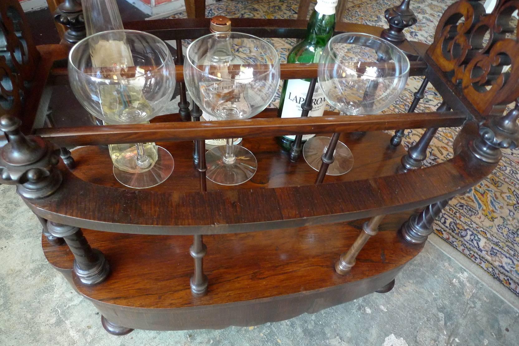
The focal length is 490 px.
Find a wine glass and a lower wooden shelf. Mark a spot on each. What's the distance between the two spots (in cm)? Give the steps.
Wine glass: at (126, 94), depth ≈ 51.1 cm
Lower wooden shelf: at (237, 275), depth ≈ 58.0 cm
Offset in the image plane ≈ 23.1 cm
Depth offset = 58.0 - 51.1 = 6.9 cm
Total distance = sqrt(offset in the image plane^2 + depth offset^2) = sqrt(23.1^2 + 6.9^2) = 24.1 cm
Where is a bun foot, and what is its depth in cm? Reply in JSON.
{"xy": [114, 327], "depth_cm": 67.2}
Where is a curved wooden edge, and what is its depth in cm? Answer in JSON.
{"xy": [246, 203], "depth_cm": 45.9}
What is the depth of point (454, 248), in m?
0.862
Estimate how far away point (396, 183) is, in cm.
49.3
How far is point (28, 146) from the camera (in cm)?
40.9
